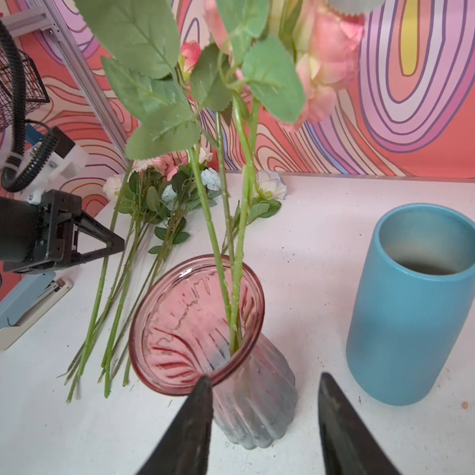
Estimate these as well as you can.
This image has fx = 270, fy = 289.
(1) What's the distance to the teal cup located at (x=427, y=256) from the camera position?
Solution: Around 9.1 in
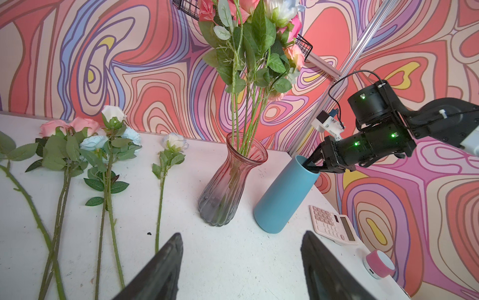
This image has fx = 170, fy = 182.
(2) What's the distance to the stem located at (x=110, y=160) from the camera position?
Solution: Around 16.1 in
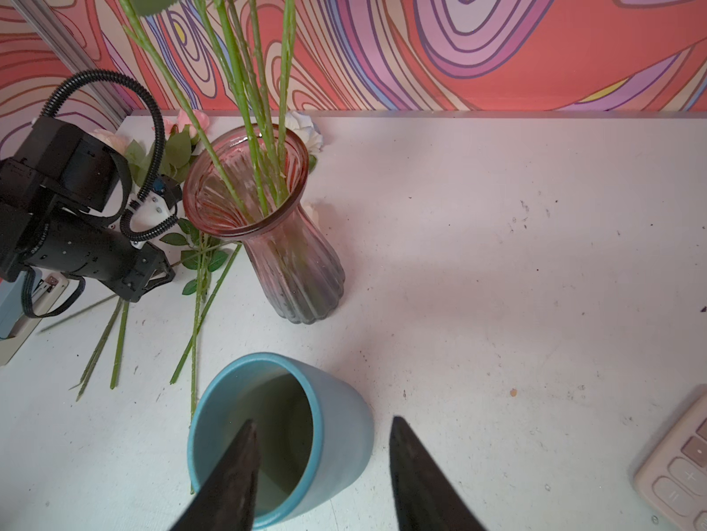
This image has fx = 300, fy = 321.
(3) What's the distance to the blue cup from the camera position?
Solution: Around 5.7 in
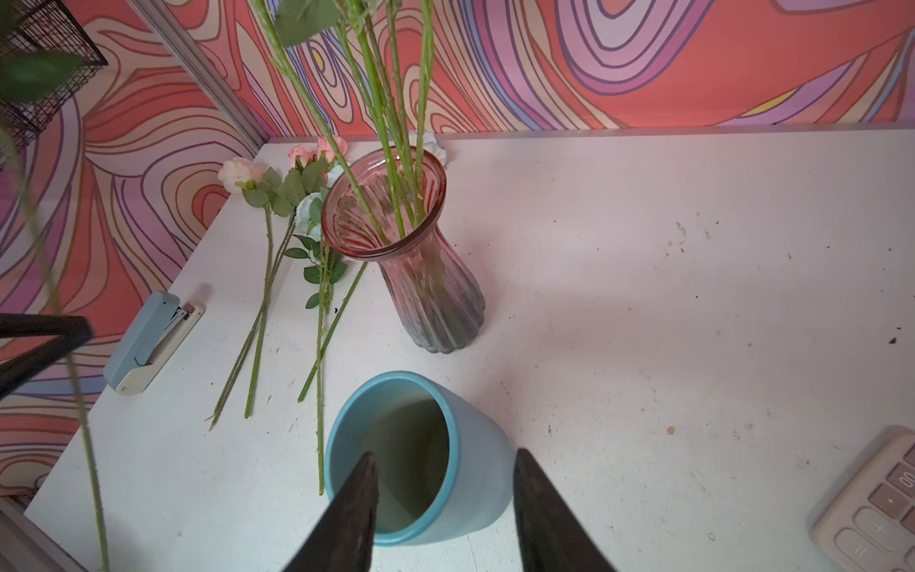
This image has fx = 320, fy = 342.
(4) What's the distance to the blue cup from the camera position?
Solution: Around 5.8 in
